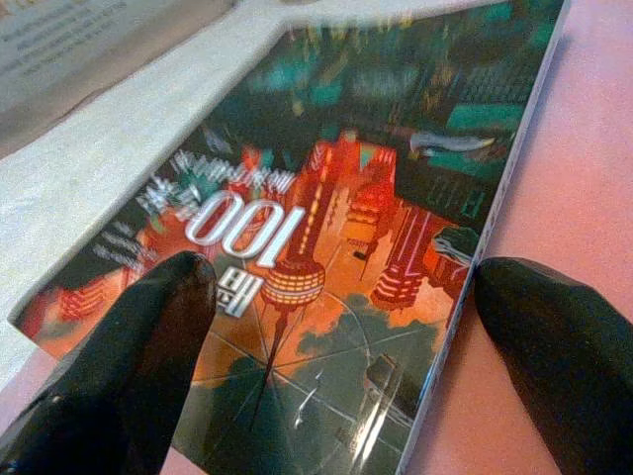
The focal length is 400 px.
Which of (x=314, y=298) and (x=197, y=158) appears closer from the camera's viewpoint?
(x=314, y=298)

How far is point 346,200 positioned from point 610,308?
75mm

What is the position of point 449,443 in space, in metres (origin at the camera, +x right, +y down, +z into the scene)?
(0.028, 0.044, 0.084)

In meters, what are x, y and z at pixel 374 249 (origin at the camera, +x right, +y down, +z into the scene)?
(0.016, 0.004, 0.112)

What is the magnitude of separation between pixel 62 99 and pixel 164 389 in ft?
3.17

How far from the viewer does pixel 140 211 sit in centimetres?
15.0

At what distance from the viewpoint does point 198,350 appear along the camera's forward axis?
9.3cm

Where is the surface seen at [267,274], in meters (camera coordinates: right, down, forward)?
(-0.014, 0.012, 0.118)

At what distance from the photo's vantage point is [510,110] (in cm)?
12.6

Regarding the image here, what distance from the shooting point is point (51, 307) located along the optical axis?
131mm

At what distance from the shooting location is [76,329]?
121 mm

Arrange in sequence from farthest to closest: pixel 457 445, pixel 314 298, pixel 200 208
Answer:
pixel 200 208
pixel 314 298
pixel 457 445

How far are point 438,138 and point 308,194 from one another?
46mm

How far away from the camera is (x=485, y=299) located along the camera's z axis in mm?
97

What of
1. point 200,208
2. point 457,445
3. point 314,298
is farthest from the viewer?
point 200,208

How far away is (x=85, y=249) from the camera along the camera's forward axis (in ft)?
0.47

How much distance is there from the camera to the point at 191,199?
0.15m

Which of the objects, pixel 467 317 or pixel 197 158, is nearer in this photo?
pixel 467 317

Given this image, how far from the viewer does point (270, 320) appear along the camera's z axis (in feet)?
0.35

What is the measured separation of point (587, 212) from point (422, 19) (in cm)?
11.8

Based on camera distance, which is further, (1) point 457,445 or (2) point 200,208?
(2) point 200,208

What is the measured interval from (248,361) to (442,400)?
47mm

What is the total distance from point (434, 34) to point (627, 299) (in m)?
0.13
